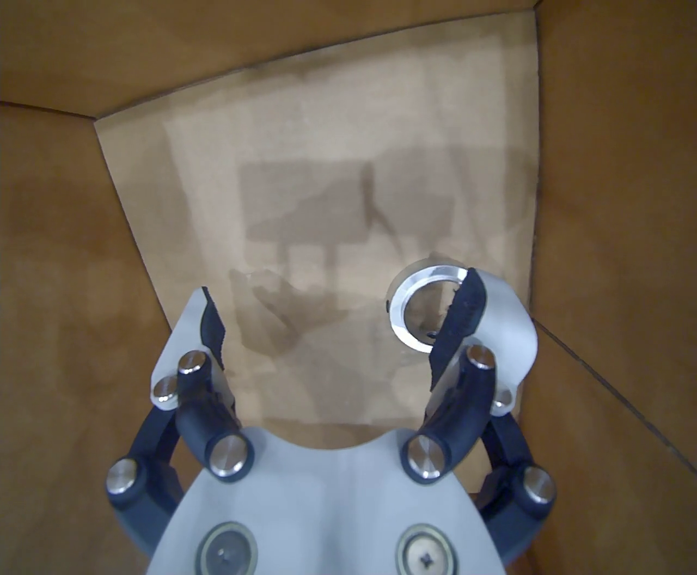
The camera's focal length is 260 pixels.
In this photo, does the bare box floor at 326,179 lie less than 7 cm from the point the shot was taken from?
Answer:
no
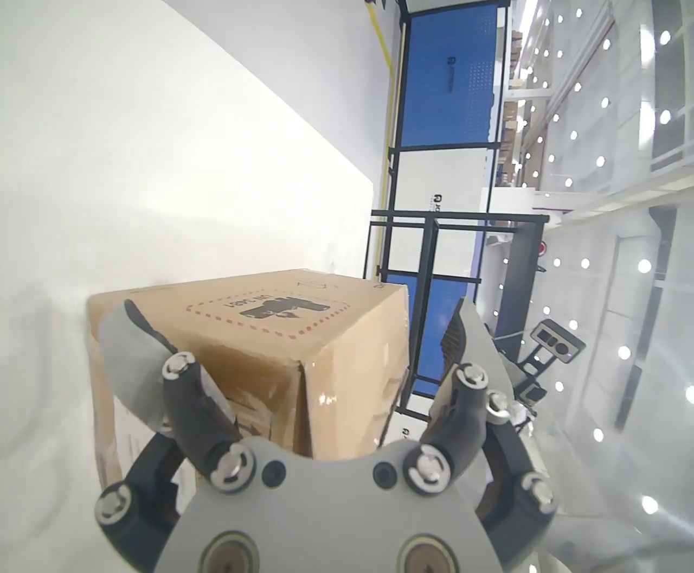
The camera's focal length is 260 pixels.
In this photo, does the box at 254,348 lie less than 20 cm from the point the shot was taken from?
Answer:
yes
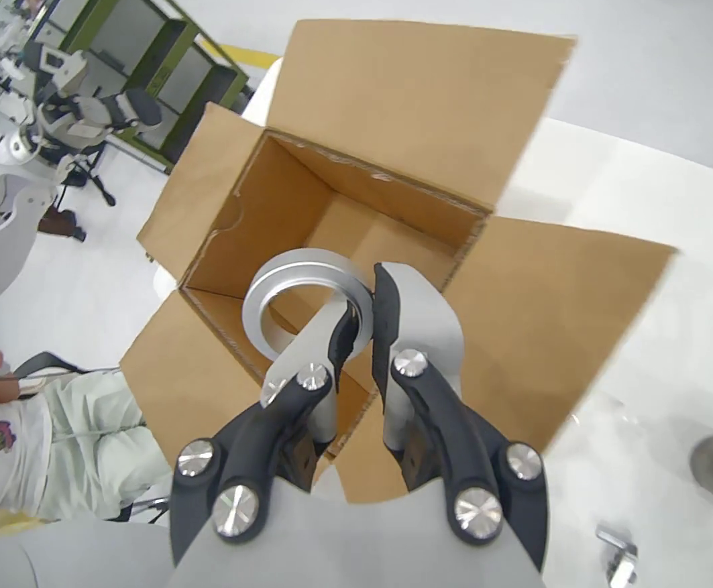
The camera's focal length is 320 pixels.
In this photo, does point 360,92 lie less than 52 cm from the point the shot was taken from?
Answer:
yes
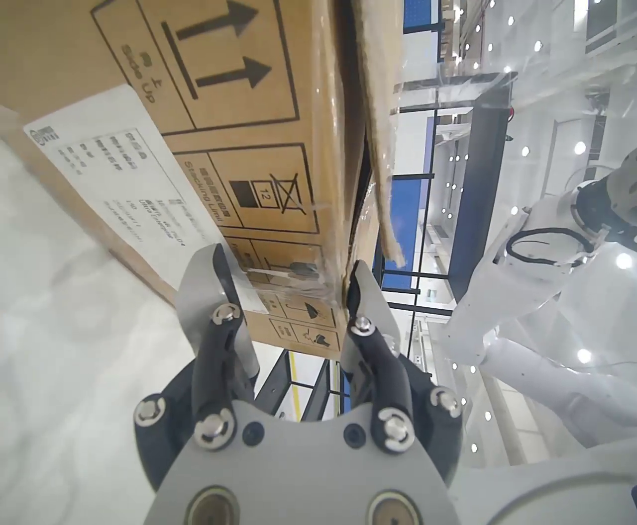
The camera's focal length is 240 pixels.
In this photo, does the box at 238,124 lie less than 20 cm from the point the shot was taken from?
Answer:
yes
